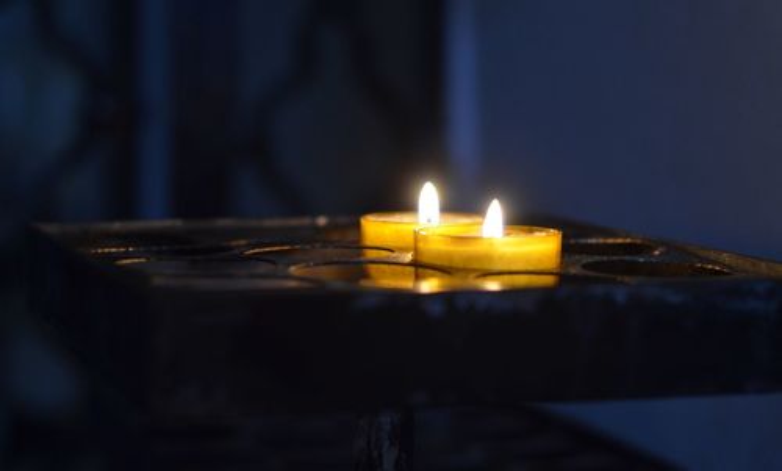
Camera-to-lit candle at (490,246) range in inches? Just the number. -> 18.3
Camera-to-point at (330,374) range in inches? Just the number. -> 15.9
Camera-to-point at (247,355) range in inches? Just the number. -> 15.8
Camera-to-point at (261,399) range in inches? Just the number. -> 15.8
Camera-to-point at (778,138) range in inches? Just the number. -> 24.1
I'd like to know the distance between the point at (261,399) and the lit candle at (490,246). [inches] Just the number. -> 3.6
